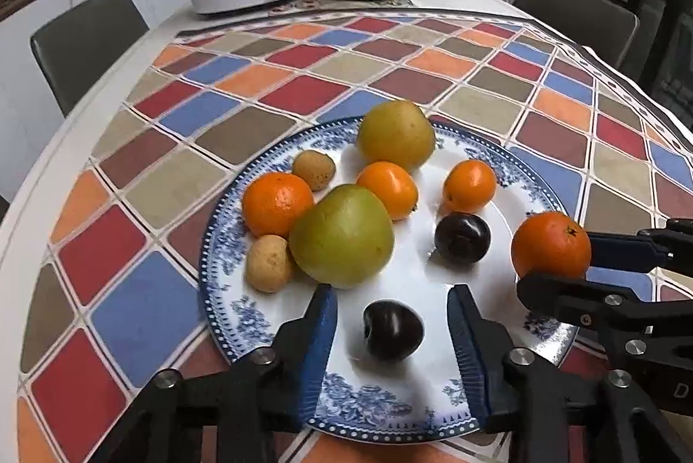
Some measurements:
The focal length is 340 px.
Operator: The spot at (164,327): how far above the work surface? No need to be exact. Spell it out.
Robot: zero millimetres
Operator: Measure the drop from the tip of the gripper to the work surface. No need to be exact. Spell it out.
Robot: thirty-five millimetres
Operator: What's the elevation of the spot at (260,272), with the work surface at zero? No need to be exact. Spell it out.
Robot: twenty-two millimetres
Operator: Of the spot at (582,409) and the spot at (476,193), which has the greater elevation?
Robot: the spot at (582,409)
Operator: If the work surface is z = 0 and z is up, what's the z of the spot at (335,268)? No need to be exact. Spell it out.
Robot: thirty-two millimetres
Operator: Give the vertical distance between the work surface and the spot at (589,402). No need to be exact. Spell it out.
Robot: seventy-nine millimetres
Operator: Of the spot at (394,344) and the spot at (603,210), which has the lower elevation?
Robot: the spot at (603,210)
